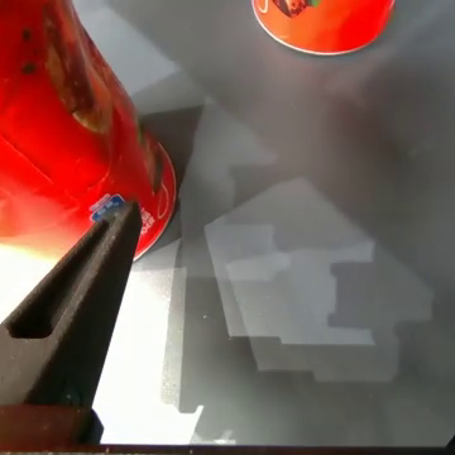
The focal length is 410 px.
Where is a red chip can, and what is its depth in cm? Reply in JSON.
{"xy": [322, 27], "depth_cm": 17.9}
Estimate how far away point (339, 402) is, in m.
0.150
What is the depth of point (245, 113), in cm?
19.2
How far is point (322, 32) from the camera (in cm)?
18.2
